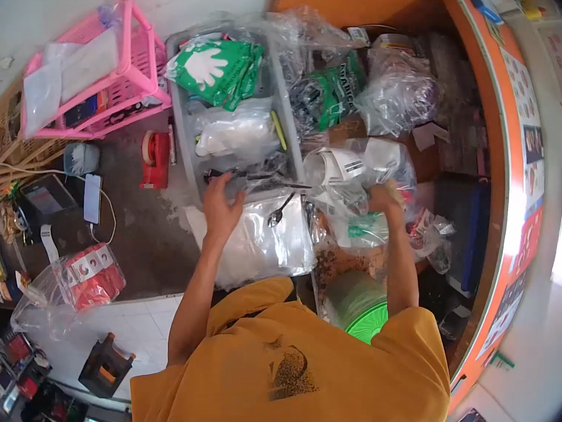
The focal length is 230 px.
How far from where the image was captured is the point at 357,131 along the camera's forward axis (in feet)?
2.20

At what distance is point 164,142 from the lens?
1.821 feet

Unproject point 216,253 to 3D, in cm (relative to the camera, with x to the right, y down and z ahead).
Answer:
(-12.6, 8.4, 43.0)

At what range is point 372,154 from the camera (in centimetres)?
58.4

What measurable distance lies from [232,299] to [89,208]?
0.55m

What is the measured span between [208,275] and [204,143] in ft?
1.17

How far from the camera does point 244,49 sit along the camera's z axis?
46.5 centimetres

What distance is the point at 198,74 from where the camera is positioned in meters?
0.46

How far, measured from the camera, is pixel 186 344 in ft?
1.16

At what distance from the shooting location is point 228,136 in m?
0.54

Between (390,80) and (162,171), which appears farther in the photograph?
(162,171)

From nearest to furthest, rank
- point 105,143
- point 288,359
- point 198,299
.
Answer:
point 288,359, point 198,299, point 105,143

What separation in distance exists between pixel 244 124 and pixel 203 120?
113 millimetres

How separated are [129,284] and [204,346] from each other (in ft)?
1.61

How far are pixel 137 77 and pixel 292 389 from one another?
50.7cm

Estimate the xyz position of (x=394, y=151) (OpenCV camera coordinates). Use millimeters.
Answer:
(321, -167, 572)

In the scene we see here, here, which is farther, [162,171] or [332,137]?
[332,137]

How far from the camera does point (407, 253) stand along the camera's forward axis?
1.448 feet

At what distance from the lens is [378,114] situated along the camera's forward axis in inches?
19.89

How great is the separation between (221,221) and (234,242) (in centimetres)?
21.3

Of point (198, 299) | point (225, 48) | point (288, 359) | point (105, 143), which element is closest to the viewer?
point (288, 359)

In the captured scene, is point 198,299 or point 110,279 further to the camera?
point 110,279

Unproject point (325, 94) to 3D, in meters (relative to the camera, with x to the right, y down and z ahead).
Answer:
(0.110, -0.280, 0.490)
